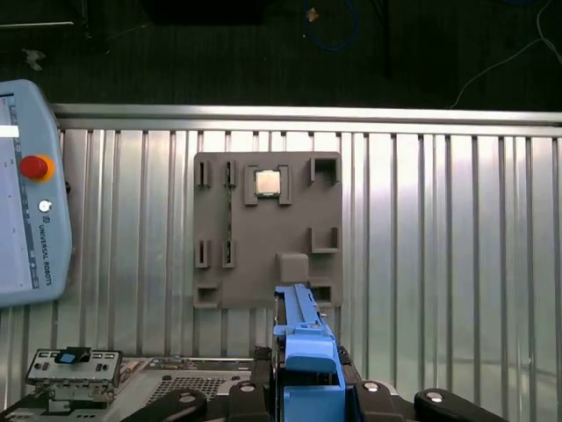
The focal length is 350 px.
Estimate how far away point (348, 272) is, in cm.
49.1
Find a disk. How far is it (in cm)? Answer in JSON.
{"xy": [304, 339], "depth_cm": 12.7}
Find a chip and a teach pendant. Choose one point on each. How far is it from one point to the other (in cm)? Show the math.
Chip: at (268, 181), depth ≈ 47.2 cm
Teach pendant: at (27, 193), depth ≈ 45.1 cm
Offset across the image ≈ 31.6 cm
Depth offset = 47.2 − 45.1 = 2.1 cm
Straight-line distance = √(offset across the image² + depth offset²) = √(31.6² + 2.1²) = 31.7 cm
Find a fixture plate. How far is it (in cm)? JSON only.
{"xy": [268, 229], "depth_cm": 48.1}
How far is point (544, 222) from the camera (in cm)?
49.9
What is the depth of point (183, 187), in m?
0.491
